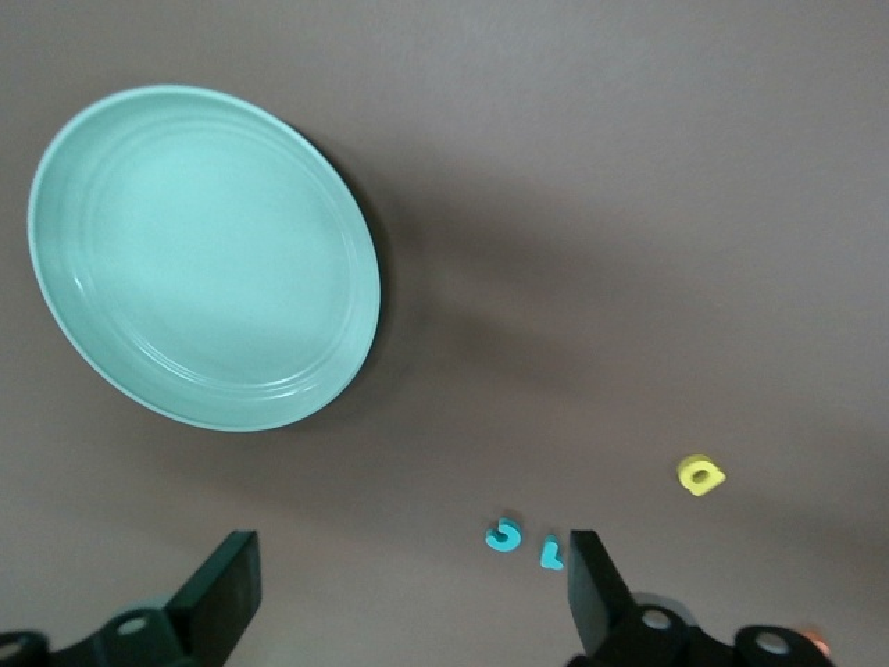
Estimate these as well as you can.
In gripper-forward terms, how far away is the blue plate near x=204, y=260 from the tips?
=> 16.2 cm
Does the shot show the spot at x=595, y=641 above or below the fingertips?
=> below
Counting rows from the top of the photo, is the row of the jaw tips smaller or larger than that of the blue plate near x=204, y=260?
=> larger
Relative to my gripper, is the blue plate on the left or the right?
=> left
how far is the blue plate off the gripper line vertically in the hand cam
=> 9.5 cm up
